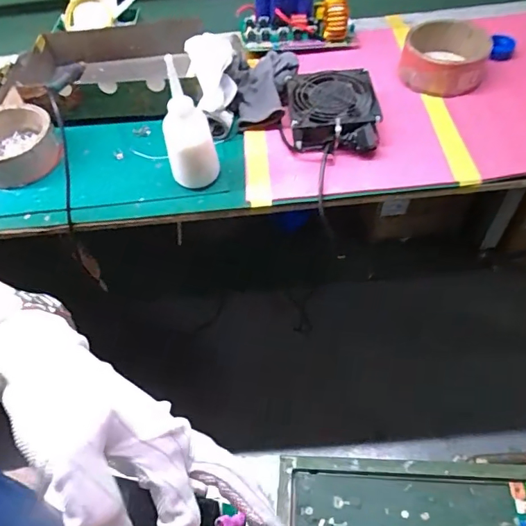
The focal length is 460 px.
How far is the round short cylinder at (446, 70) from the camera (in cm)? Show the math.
Opposite edges: (400, 56), (489, 56)
Physical size ≈ 13.6 cm
Size in the image = 489 − 400 = 89 px
Distance = focal length × physical size ÷ size in the image = 460 × 13.6 ÷ 89 = 70.3 cm
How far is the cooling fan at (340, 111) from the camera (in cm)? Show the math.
Opposite edges: (288, 111), (380, 111)
Physical size ≈ 13.1 cm
Size in the image = 380 − 288 = 92 px
Distance = focal length × physical size ÷ size in the image = 460 × 13.1 ÷ 92 = 65.5 cm
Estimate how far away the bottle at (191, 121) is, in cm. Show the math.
Opposite edges: (167, 53), (201, 189)
Physical size ≈ 17.3 cm
Size in the image = √((201 − 167)² + (189 − 53)²) = 140 px
Distance = focal length × physical size ÷ size in the image = 460 × 17.3 ÷ 140 = 56.8 cm
